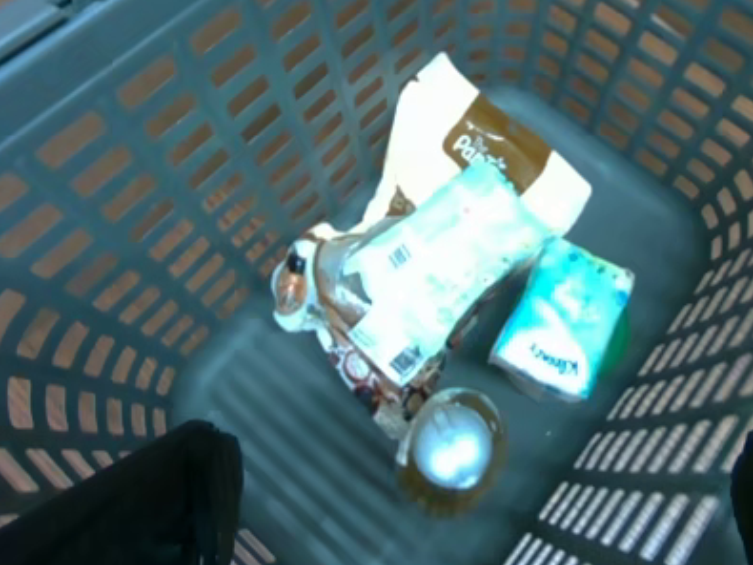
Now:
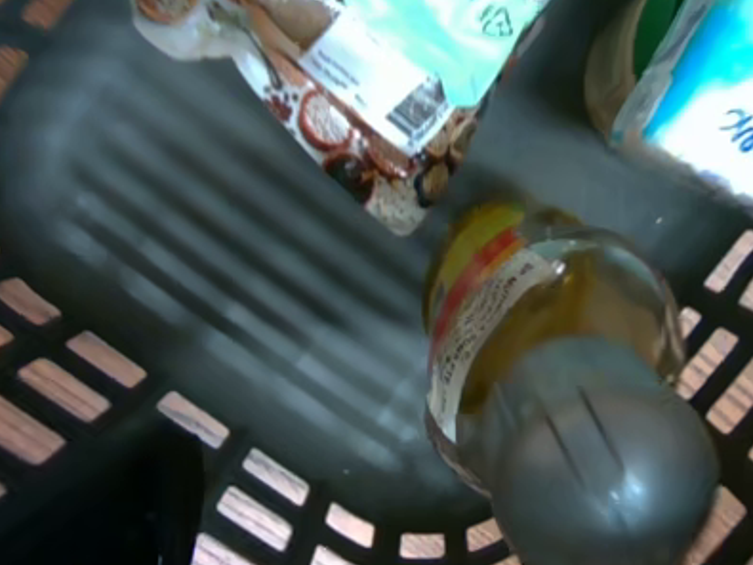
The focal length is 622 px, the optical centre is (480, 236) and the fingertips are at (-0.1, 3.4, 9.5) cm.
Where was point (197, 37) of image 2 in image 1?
[299, 321]
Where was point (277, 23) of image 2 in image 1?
[339, 315]
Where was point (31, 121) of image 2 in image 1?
[198, 366]
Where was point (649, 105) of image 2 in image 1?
[497, 343]
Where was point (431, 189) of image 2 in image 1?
[412, 408]
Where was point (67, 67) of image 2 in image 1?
[223, 340]
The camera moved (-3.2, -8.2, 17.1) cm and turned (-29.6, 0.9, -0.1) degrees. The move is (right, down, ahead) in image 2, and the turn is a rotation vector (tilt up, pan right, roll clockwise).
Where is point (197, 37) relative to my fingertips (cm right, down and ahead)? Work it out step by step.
In image 1: (299, 321)
Lens distortion: small
Without the rotation = (299, 321) rotated by (29.6, -0.9, 0.1) degrees = (276, -14)
Disparity in x = 276 − 197 = 79 px
Pixels from centre = 276 − 480 = -204 px
Depth = (focal length × move right − pixels from centre × move ahead) ÷ disparity = (622 × (-3.2) − (-204) × 17.1) ÷ 79 = (-1990.4 − (-3488.4)) ÷ 79 = 1498 ÷ 79 = 19.0 cm
Right of the camera = (x − centre x) × depth ÷ focal length = (197 − 480) × 19.0 ÷ 622 = -8.6 cm
Down from the camera = (y − centre y) × depth ÷ focal length = (37 − 236) × 19.0 ÷ 622 = -6.1 cm
From the fingertips = (right, down, depth) − fingertips = (-8.6, -6.1, 19.0) − (-0.1, 3.4, 9.5) = (-8.5, -9.5, 9.5) cm
Between the fingers? no
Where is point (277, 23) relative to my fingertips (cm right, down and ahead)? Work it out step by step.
In image 1: (339, 315)
Lens distortion: too large to triangulate
Depth by eye ≈ 18.0 cm
Right of the camera = (x − centre x) × depth ÷ focal length = (277 − 480) × 18.0 ÷ 622 = -5.9 cm
Down from the camera = (y − centre y) × depth ÷ focal length = (23 − 236) × 18.0 ÷ 622 = -6.2 cm
From the fingertips = (right, down, depth) − fingertips = (-5.9, -6.2, 18.0) − (-0.1, 3.4, 9.5) = (-5.8, -9.6, 8.5) cm
Between the fingers? no
